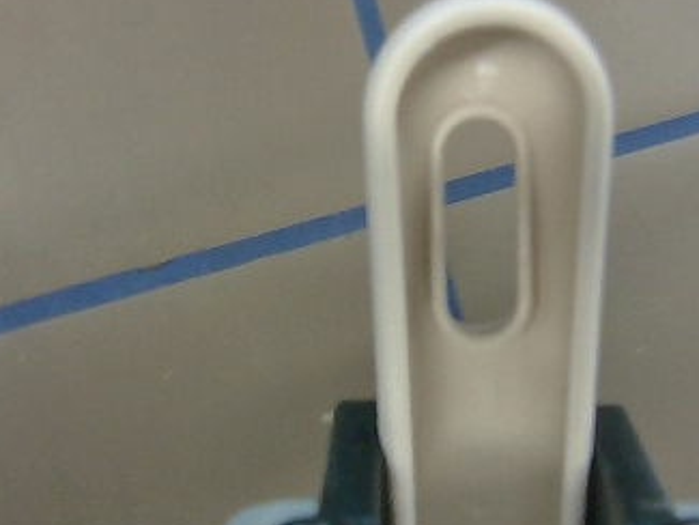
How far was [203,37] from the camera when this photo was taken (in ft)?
1.248

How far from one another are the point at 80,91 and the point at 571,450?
0.918 ft

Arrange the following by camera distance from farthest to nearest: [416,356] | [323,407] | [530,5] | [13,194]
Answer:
[323,407], [13,194], [416,356], [530,5]

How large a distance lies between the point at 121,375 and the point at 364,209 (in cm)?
11.2

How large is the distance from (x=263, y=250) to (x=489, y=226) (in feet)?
0.306

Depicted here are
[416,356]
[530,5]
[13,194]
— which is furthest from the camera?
[13,194]

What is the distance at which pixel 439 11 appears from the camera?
0.410 feet

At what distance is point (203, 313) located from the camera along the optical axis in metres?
0.385

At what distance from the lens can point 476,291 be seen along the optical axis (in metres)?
0.408

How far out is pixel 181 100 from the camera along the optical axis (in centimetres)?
37.9

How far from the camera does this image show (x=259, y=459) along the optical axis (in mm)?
392

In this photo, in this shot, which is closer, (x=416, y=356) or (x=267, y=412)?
(x=416, y=356)

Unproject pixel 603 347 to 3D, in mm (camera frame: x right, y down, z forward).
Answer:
(108, 36, 420)

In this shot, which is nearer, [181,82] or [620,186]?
[181,82]

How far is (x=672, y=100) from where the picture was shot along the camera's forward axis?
1.383ft

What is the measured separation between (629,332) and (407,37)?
1.056 ft

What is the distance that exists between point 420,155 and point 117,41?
26.3cm

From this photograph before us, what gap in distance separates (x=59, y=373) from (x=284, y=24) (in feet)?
0.514

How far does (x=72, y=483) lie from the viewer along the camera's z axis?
378 mm

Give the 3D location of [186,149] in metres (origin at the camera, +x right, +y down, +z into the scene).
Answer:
(-0.062, -0.043, 0.380)

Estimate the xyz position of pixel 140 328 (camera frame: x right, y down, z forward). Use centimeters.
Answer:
(-7.8, 2.5, 38.1)

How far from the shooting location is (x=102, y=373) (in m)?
0.379

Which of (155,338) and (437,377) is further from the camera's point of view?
(155,338)
